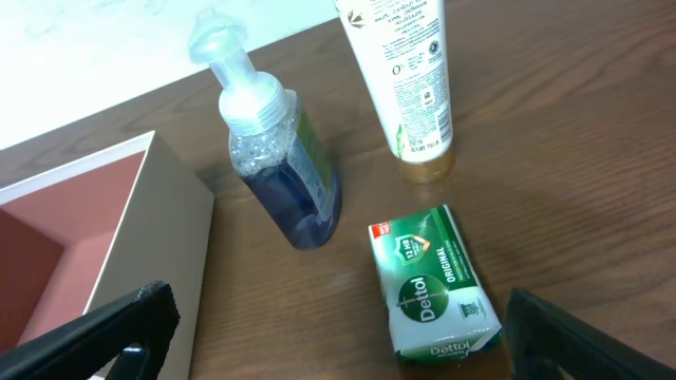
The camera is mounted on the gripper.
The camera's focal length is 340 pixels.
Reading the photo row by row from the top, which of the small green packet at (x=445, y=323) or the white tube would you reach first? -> the white tube
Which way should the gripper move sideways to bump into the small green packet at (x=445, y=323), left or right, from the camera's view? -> right
